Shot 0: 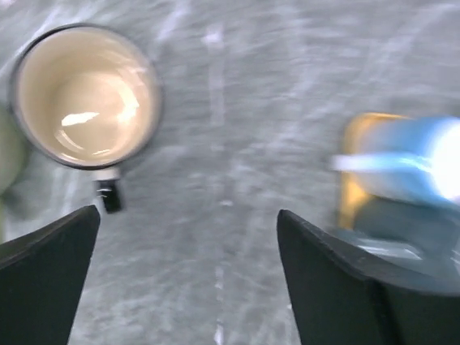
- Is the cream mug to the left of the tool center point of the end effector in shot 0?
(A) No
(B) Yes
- B
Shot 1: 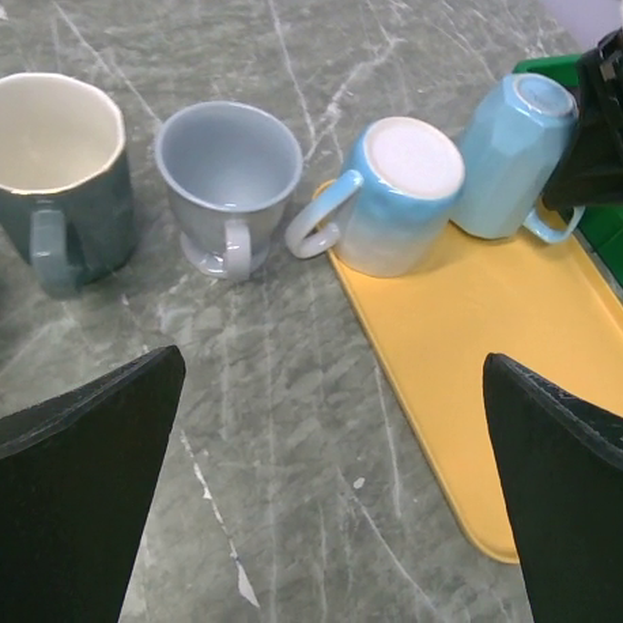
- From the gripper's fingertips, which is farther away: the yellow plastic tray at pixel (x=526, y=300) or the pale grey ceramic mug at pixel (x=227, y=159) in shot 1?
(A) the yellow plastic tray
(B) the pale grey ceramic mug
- A
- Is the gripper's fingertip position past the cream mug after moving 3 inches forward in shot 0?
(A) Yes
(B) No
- B
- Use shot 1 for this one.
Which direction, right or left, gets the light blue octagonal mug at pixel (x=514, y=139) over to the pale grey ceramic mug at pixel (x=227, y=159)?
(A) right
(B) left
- B
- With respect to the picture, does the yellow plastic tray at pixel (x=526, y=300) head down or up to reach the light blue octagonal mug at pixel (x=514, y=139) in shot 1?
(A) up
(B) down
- A
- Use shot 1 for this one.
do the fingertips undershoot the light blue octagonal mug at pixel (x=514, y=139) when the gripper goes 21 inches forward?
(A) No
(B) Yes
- A
